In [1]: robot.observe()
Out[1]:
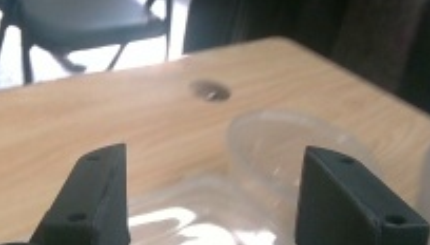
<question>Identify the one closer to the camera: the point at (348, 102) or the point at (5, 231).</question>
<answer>the point at (5, 231)</answer>
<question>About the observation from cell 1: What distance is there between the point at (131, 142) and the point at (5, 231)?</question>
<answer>15.2 centimetres</answer>
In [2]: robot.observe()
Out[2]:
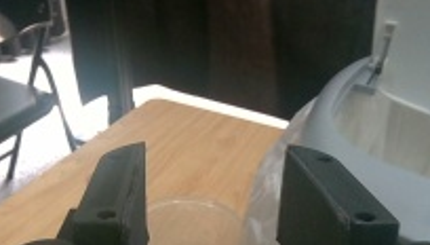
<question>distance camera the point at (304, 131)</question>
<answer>24.4 centimetres</answer>
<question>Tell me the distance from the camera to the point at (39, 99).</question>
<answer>117.1 centimetres</answer>
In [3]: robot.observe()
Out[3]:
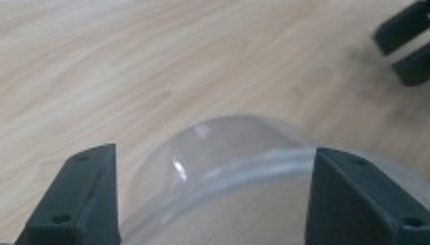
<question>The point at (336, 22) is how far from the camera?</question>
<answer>43.1 centimetres</answer>
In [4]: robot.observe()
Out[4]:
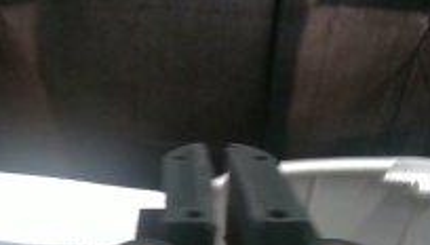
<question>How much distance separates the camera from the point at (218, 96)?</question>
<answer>128.7 centimetres</answer>
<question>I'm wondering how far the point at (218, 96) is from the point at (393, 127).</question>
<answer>49.3 centimetres</answer>
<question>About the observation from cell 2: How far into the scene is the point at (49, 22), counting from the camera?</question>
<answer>111.6 centimetres</answer>
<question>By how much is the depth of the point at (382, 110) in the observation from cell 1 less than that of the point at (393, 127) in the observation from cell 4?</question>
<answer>71.4 centimetres</answer>
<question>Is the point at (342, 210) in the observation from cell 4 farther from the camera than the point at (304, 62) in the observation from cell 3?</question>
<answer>no</answer>
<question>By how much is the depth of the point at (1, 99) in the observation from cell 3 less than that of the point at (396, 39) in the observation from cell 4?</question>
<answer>92.8 centimetres</answer>
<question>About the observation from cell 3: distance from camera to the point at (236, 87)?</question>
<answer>33.2 centimetres</answer>
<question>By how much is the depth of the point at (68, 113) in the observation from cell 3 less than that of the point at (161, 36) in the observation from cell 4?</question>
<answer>94.8 centimetres</answer>
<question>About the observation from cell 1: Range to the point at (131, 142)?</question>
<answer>42.2 centimetres</answer>
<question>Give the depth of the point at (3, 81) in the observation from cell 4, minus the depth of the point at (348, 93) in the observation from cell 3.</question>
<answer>95.8 centimetres</answer>
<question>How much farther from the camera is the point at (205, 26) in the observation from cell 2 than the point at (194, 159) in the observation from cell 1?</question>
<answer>123.3 centimetres</answer>
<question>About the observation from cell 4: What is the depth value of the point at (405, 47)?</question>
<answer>121.7 centimetres</answer>
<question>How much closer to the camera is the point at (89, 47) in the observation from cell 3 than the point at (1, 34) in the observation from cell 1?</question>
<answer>70.8 centimetres</answer>
